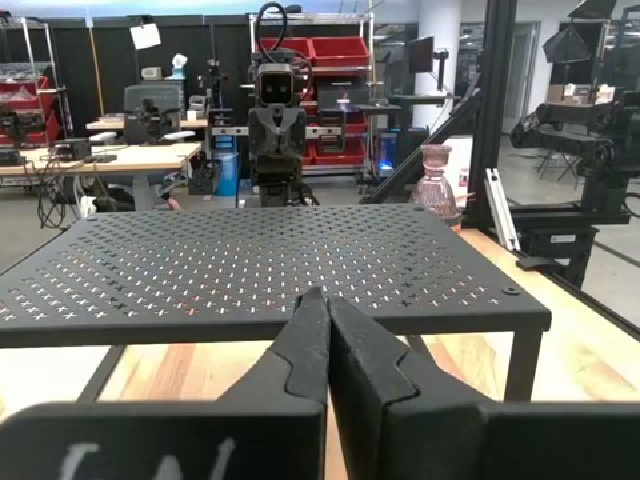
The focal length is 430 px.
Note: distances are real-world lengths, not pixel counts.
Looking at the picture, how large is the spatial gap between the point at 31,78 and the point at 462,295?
482.9cm

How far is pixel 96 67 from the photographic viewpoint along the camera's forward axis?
4227 millimetres

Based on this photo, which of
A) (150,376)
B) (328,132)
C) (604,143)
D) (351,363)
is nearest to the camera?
(351,363)

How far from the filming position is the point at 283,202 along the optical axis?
0.734 metres

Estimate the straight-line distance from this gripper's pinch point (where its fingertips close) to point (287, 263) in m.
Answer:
0.174

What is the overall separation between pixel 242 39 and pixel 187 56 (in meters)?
0.592

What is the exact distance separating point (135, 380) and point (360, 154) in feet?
14.210

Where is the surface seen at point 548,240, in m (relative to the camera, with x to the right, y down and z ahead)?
(0.410, 0.001, 0.804)

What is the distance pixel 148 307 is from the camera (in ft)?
0.737

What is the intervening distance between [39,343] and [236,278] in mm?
109

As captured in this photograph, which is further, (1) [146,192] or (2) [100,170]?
(1) [146,192]

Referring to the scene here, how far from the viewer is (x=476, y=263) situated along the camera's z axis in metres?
0.284

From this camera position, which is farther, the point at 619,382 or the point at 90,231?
the point at 619,382

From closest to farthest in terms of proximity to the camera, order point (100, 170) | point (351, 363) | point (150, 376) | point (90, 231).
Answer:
point (351, 363)
point (90, 231)
point (150, 376)
point (100, 170)

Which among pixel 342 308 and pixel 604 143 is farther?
pixel 604 143

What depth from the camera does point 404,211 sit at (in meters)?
0.401

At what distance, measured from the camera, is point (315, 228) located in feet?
1.158

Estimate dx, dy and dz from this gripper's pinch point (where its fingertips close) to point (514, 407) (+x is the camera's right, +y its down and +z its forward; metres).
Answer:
(0.014, -0.006, -0.072)

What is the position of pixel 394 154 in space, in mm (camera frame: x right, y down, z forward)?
(700, -821, 4199)

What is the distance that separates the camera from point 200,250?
305mm

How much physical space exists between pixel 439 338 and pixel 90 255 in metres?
0.339

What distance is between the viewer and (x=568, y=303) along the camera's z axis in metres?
0.528

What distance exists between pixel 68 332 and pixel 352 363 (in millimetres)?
185

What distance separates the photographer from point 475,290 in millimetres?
248

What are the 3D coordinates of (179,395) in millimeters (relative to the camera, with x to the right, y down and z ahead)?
(-121, 134, 361)

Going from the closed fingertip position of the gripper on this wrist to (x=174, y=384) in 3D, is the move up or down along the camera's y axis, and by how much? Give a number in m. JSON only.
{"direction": "down", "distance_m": 0.109}

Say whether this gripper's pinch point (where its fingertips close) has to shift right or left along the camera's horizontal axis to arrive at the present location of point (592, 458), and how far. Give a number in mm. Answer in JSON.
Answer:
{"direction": "right", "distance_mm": 20}
